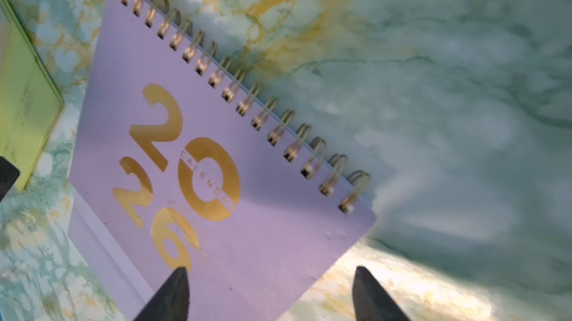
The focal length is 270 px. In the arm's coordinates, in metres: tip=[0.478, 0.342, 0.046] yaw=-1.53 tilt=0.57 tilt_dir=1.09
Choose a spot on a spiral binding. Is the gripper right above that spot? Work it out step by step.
Spiral binding: pixel (173, 17)
Where the gripper would land: (282, 258)
Gap right in the image ≈ -0.062 m
Gap up in the image ≈ 0.092 m
Image right, in the arm's axes = (cos(yaw), sin(yaw)) = (cos(-1.53), sin(-1.53)) = (0.041, -0.999)
Image up, in the arm's axes = (-sin(yaw), cos(yaw)) = (0.999, 0.041)
Move = gap right × image right + gap up × image up = -0.062 × (0.041, -0.999) + 0.092 × (0.999, 0.041) = (0.089, 0.066) m
Goal = tip + move = (0.478, 0.342) + (0.089, 0.066) = (0.567, 0.408) m
Distance to move = √(0.089² + 0.066²) = 0.111 m
Lined up (within 0.02 m)? 0.111 ≥ 0.02, so no
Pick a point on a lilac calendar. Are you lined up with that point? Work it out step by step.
Lilac calendar: pixel (214, 191)
Where the gripper would land: (282, 258)
Gap right in the image ≈ -0.033 m
Gap up in the image ≈ 0.020 m
Image right, in the arm's axes = (cos(yaw), sin(yaw)) = (cos(-1.53), sin(-1.53)) = (0.041, -0.999)
Image up, in the arm's axes = (-sin(yaw), cos(yaw)) = (0.999, 0.041)
Move = gap right × image right + gap up × image up = -0.033 × (0.041, -0.999) + 0.020 × (0.999, 0.041) = (0.019, 0.034) m
Goal = tip + move = (0.478, 0.342) + (0.019, 0.034) = (0.497, 0.376) m
Distance to move = √(0.019² + 0.034²) = 0.039 m
Lined up (within 0.02 m)? 0.039 ≥ 0.02, so no
